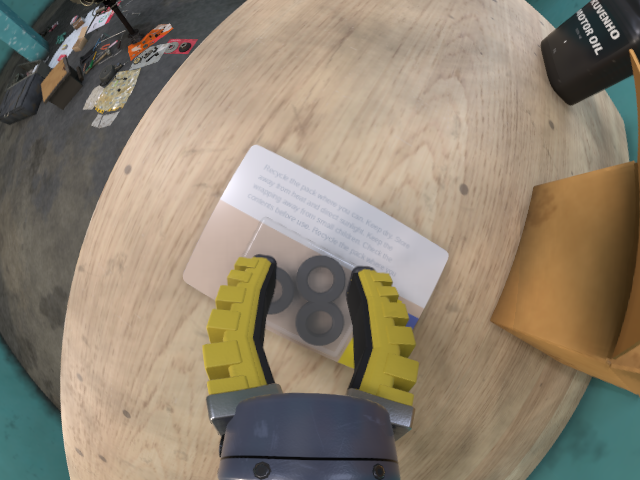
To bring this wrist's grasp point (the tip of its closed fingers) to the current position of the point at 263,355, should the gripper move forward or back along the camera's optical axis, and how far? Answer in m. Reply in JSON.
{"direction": "back", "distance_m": 0.043}

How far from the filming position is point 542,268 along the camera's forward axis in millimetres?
136

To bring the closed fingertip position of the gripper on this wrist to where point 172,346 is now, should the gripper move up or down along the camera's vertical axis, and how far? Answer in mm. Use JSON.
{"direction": "down", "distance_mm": 48}

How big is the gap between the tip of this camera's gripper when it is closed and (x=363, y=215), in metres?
0.07

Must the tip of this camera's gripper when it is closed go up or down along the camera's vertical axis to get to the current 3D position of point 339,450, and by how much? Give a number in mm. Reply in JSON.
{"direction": "down", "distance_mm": 17}

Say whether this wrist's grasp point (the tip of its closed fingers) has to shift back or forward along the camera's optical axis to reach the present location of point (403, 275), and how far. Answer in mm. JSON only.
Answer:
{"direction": "forward", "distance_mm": 39}

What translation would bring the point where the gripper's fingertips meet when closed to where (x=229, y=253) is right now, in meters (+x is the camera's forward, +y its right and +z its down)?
(0.031, -0.052, -0.019)

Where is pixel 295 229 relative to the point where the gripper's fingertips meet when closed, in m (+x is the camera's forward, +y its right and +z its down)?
(0.034, -0.011, -0.033)

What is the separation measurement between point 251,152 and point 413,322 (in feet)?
0.51

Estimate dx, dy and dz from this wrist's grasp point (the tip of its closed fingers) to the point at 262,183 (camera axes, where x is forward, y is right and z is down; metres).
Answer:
(0.033, -0.032, -0.062)

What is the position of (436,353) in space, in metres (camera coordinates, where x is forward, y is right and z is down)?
(0.163, 0.087, 0.084)

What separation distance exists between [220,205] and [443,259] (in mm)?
152

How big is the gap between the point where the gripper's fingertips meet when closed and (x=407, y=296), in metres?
0.07

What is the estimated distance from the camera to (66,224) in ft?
3.10

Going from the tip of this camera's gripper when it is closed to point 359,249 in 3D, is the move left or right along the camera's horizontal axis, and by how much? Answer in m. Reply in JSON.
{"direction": "right", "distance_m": 0.028}

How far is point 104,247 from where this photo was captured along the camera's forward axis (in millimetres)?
144

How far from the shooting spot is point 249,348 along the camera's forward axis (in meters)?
0.08

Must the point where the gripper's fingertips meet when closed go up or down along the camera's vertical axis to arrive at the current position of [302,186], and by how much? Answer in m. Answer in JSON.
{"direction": "up", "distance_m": 0.060}

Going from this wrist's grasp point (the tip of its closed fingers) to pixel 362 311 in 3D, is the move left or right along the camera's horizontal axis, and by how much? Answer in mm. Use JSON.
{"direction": "right", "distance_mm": 21}

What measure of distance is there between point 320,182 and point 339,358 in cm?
11.4
